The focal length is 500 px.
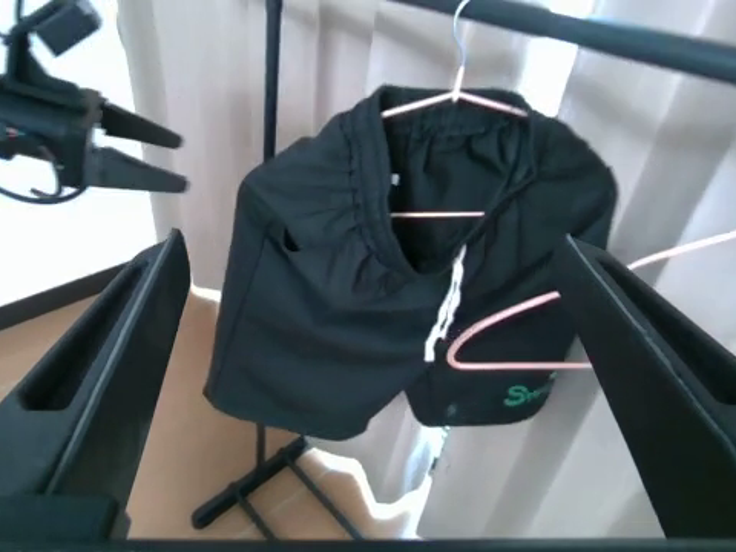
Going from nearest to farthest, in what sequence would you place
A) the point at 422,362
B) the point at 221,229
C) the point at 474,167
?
the point at 474,167, the point at 422,362, the point at 221,229

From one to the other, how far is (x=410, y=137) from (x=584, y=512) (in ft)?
2.344

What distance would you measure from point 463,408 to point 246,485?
0.751 meters

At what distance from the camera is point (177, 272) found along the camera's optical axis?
13.9cm

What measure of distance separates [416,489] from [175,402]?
2.482ft

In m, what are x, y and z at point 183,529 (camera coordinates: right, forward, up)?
(-0.447, 1.169, -0.615)

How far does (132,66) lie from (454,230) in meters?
1.300

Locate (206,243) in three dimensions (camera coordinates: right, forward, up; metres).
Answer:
(-0.535, 1.617, 0.110)

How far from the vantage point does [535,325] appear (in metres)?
0.676

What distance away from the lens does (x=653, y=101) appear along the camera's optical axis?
0.565 m

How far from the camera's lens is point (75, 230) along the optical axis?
5.200ft

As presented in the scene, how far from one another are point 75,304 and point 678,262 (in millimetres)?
1784

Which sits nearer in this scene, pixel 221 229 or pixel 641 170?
pixel 641 170

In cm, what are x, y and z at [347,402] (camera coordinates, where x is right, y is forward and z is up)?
(-3.0, 71.6, -18.2)

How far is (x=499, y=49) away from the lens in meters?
0.652

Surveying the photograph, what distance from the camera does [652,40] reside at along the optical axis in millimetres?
359

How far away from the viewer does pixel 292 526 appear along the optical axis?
4.015 feet

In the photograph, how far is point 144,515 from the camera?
46.90 inches

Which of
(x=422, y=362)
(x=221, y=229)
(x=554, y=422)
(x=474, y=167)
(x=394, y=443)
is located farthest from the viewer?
(x=221, y=229)

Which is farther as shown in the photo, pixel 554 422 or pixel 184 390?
pixel 184 390

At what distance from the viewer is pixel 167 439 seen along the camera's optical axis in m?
1.374

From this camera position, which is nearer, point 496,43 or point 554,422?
point 496,43

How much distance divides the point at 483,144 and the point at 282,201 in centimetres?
22.9
